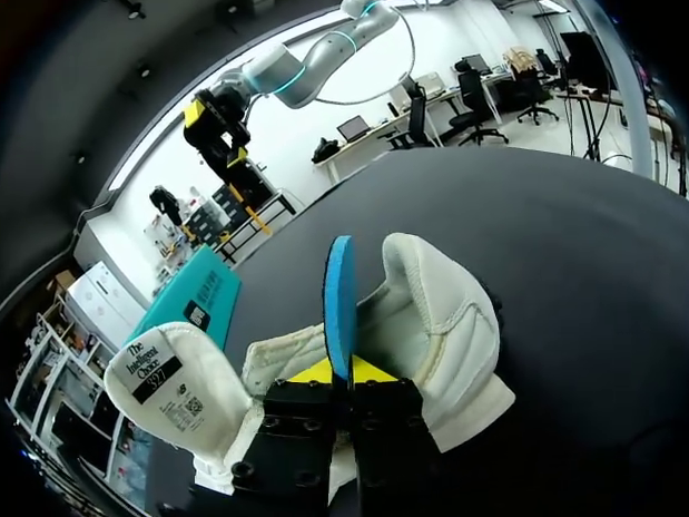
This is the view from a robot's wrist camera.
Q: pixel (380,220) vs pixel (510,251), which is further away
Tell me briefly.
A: Pixel (380,220) lies farther out.
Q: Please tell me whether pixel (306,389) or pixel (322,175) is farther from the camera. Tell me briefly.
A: Pixel (322,175) lies farther out.
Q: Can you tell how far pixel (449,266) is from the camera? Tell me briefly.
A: Depth: 0.103 m.
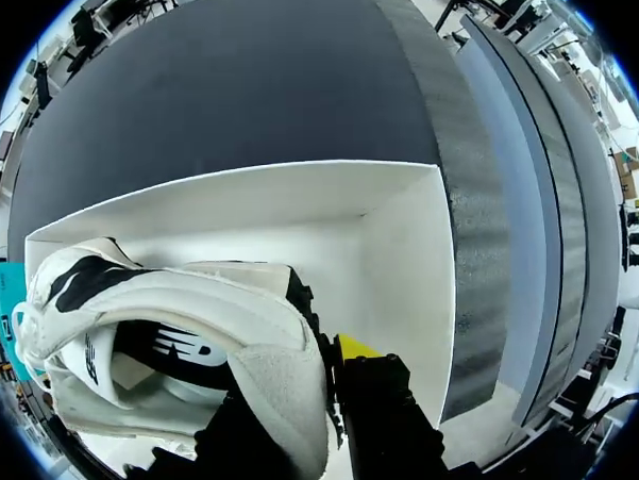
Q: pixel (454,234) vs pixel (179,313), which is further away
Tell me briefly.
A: Pixel (454,234) lies farther out.
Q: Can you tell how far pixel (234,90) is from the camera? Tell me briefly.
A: Depth: 0.235 m.
